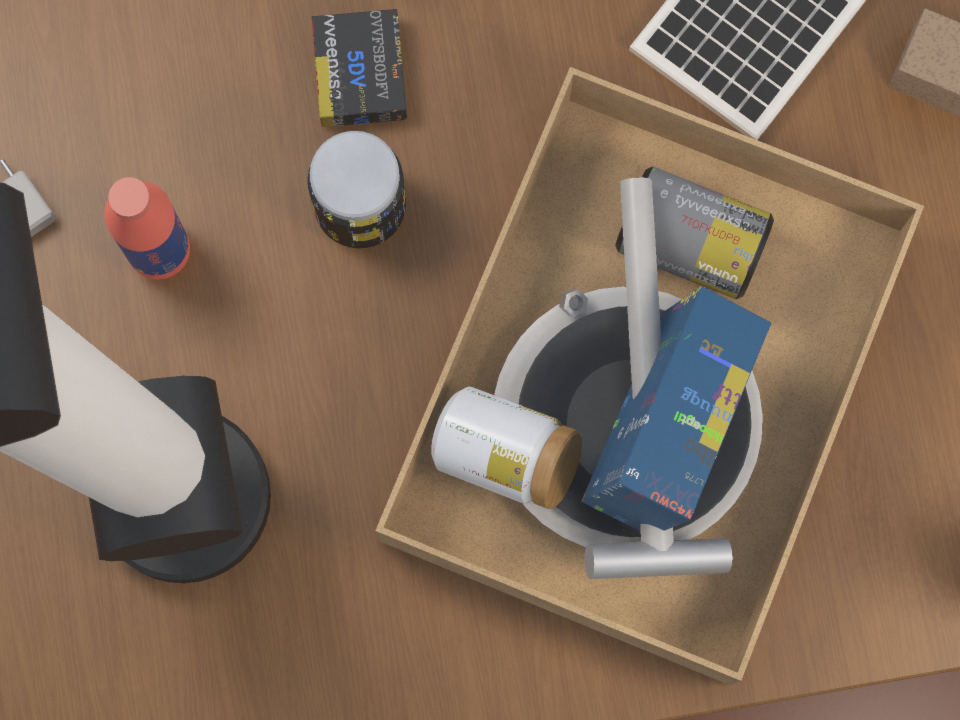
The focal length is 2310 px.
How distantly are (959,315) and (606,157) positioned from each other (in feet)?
1.032

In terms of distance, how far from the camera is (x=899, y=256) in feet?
5.925

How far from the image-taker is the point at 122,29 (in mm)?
1916

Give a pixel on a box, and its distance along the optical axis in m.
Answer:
(359, 68), 1.881 m

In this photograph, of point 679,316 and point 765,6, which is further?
point 765,6

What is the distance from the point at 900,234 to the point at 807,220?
0.249 ft

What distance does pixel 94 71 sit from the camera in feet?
6.264

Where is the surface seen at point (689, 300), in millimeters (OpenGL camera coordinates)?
(160, 45, -1760)

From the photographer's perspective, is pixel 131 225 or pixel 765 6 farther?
pixel 765 6

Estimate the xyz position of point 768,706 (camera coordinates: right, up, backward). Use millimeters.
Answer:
(306, -368, -2449)

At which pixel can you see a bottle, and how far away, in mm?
(146, 228), 1747 mm

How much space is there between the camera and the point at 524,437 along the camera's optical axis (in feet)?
5.745

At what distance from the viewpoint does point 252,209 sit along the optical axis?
6.194ft

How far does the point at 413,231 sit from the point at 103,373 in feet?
1.950

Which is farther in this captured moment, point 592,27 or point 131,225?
point 592,27

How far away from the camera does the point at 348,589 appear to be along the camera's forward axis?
1.831 metres

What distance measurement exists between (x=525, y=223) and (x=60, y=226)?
0.380 m

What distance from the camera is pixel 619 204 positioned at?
1.887 m

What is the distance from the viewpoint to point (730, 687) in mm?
1818
